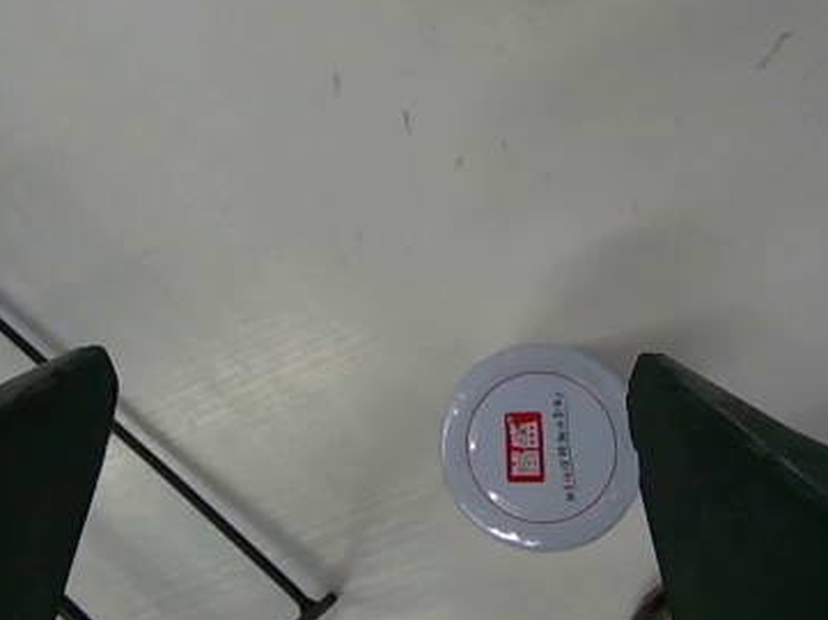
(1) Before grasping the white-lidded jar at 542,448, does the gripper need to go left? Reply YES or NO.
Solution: NO.
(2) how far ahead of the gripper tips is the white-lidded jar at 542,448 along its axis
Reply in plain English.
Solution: That'd be 48 mm.
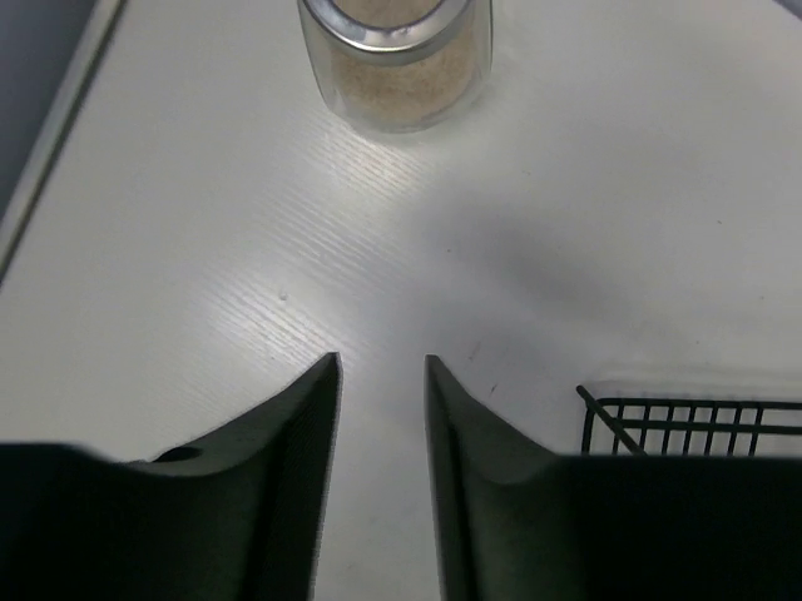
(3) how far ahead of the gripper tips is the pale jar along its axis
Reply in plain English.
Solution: That'd be 111 mm.
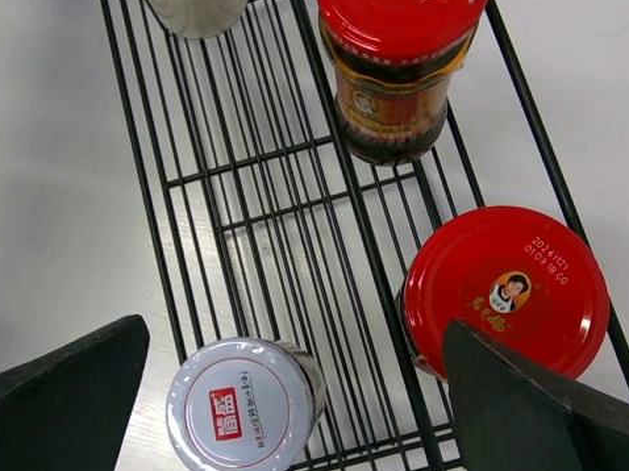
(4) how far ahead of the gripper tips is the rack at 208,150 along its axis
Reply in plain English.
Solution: That'd be 311 mm.
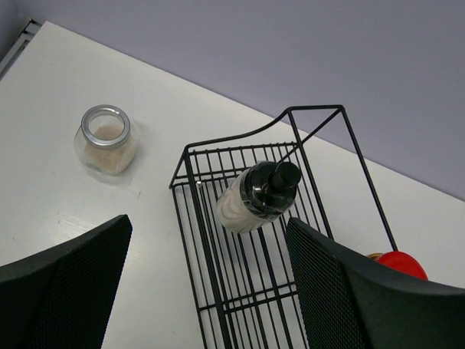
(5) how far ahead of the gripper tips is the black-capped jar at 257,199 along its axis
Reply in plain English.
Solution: That'd be 100 mm.
